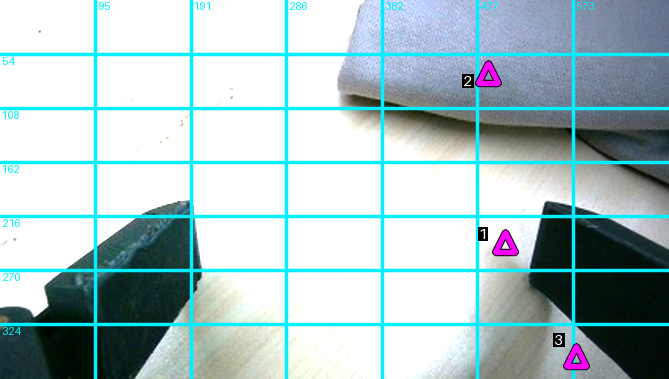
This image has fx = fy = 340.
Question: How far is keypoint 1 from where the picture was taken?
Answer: 0.103 m

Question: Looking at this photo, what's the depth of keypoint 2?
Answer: 0.098 m

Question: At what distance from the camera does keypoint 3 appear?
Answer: 0.089 m

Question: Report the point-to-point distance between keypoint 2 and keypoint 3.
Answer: 0.080 m

